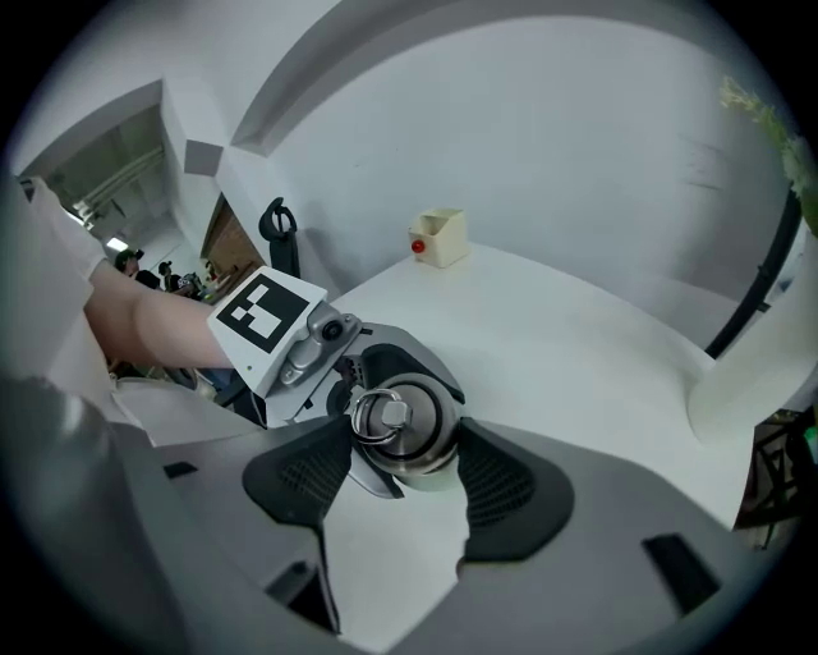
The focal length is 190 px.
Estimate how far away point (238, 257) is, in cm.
218.0
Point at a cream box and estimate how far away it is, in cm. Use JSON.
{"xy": [440, 237], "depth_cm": 39.9}
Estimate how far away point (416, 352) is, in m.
0.17
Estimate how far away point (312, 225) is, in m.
1.01
